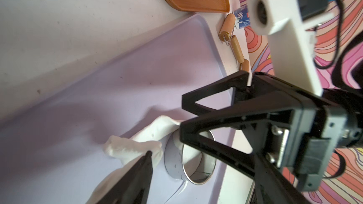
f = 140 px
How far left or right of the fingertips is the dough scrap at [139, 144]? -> left: 58 mm
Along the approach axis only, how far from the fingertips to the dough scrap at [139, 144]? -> 31 mm
